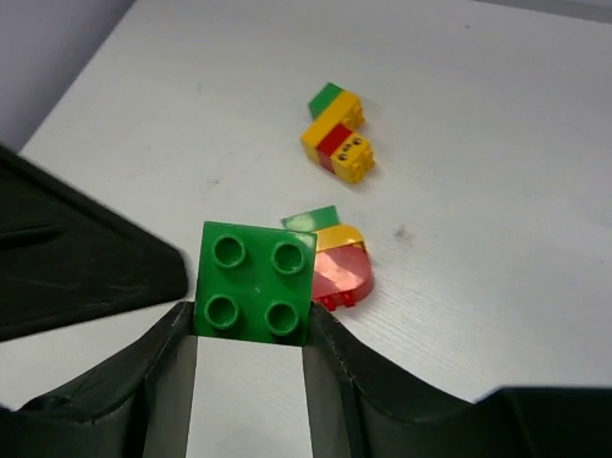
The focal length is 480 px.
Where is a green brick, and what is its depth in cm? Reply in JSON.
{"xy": [254, 285], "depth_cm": 13.0}
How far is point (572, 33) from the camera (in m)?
0.422
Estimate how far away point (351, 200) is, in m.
0.431
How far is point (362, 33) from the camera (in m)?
0.503
